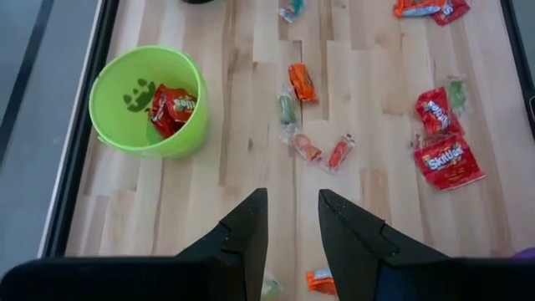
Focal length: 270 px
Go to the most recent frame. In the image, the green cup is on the left.
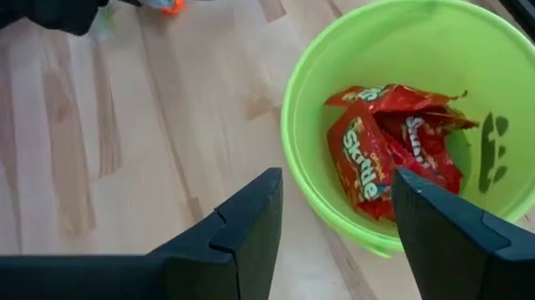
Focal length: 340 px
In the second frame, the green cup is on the right.
